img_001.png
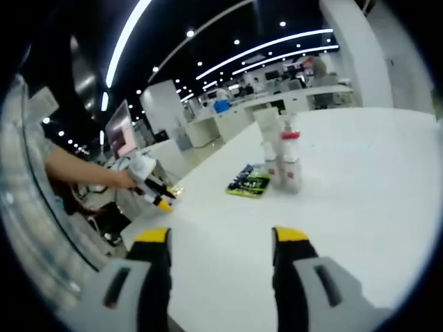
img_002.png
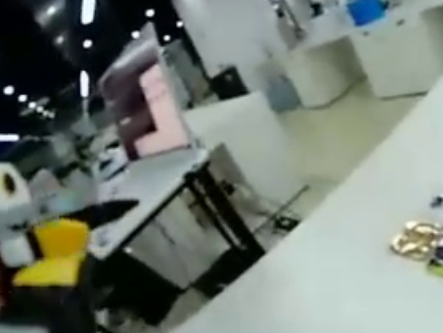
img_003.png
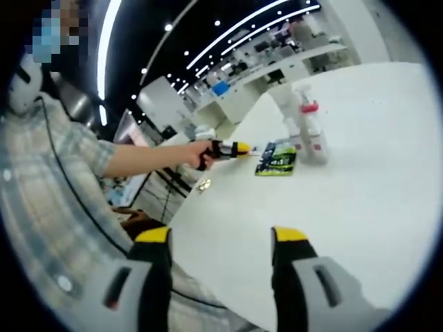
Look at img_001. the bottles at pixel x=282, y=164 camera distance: 28.5 cm.
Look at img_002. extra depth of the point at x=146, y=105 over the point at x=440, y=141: 11.9 cm.
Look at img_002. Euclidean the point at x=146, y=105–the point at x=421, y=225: 52.1 cm.
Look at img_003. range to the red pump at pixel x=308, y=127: 24.2 cm.
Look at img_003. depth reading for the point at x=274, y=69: 187.8 cm.
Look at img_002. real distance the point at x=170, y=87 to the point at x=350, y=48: 360.2 cm.
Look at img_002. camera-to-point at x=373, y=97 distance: 304.0 cm.
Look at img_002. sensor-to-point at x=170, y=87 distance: 56.2 cm.
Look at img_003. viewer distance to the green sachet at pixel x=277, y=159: 38.0 cm.
